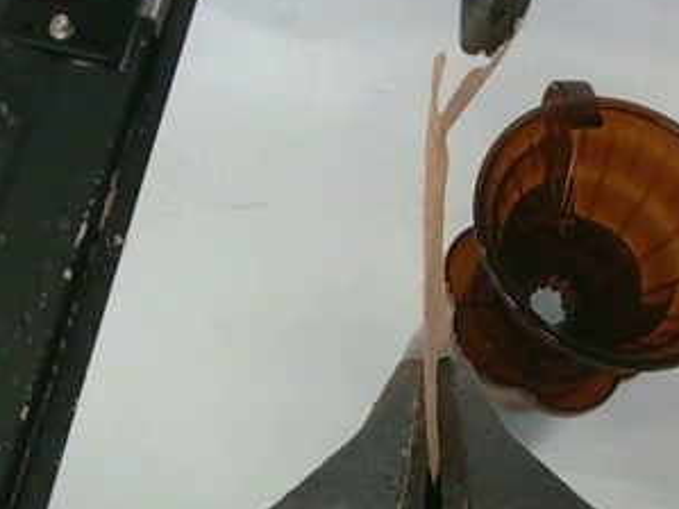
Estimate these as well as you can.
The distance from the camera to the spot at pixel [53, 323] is 48 cm.
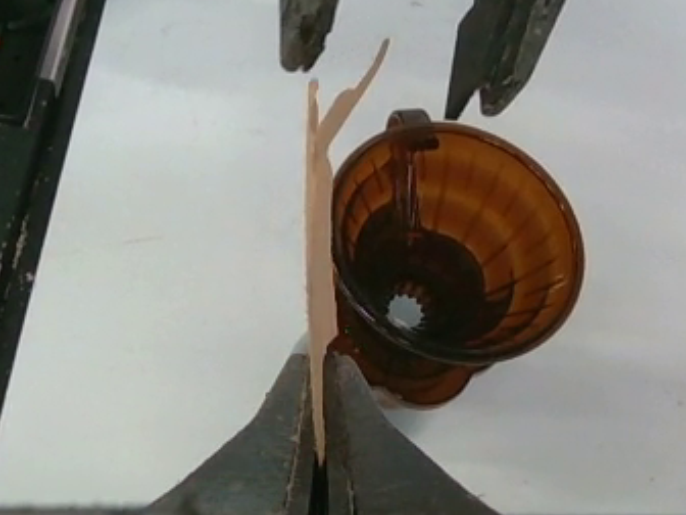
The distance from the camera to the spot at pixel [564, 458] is 50 cm.
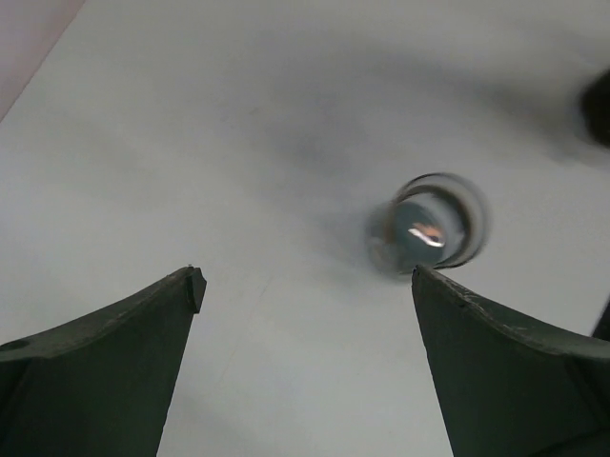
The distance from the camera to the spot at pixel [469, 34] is 43 cm.
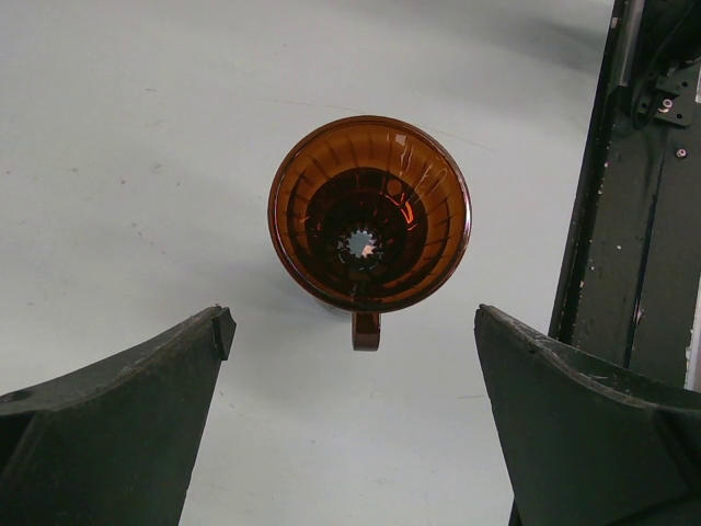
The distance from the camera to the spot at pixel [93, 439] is 8 cm.
